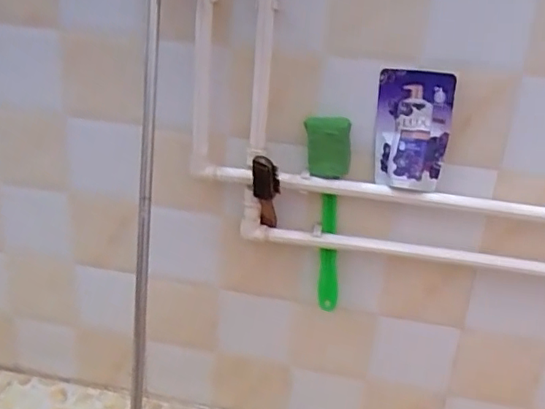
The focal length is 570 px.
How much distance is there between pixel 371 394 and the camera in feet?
3.50

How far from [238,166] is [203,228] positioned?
0.14 m

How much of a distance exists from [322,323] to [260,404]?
245mm

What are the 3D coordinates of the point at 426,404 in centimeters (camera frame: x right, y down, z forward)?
(28.1, 36.5, 103.4)

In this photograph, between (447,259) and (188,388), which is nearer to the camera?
(447,259)

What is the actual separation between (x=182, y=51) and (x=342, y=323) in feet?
1.78

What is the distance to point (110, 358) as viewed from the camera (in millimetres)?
1121

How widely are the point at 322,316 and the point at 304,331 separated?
0.170 ft

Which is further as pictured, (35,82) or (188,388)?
(188,388)

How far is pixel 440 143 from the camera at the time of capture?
86.0 cm

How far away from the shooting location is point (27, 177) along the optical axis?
3.366 feet

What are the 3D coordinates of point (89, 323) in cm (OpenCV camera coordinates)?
(-35.6, 23.2, 110.0)

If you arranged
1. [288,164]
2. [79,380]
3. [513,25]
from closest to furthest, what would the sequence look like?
[288,164] → [513,25] → [79,380]

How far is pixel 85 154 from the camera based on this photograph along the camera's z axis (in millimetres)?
995

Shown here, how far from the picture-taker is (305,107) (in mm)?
883

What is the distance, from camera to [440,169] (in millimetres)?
874

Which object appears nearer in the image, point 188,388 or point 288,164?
point 288,164

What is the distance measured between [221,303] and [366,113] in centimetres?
44.1

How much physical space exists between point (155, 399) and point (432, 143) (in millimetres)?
737

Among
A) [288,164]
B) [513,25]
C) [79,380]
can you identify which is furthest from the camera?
[79,380]

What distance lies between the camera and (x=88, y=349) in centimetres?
111.2

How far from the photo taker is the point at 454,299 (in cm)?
96.7

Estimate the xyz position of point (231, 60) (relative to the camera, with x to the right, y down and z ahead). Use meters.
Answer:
(-0.063, -0.220, 0.863)
